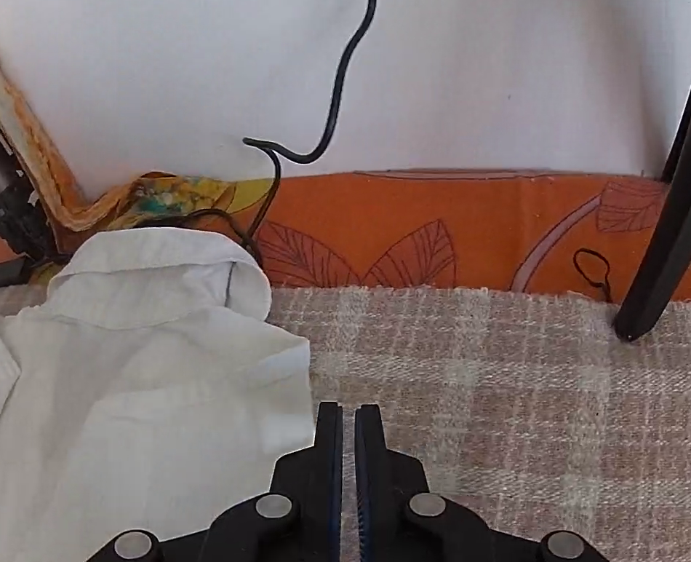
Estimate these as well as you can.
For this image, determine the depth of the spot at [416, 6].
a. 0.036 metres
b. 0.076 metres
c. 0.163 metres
c
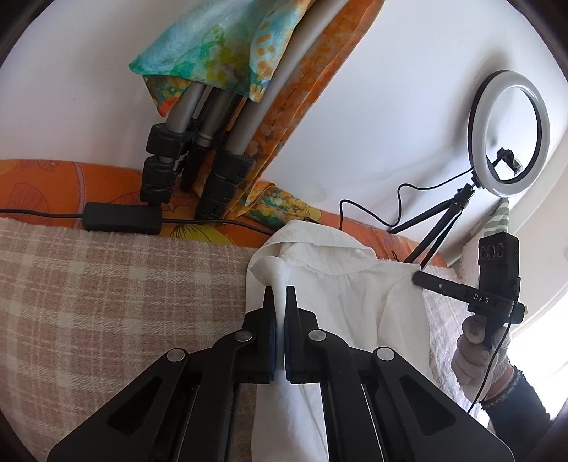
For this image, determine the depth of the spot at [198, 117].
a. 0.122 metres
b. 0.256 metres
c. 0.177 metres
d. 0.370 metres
a
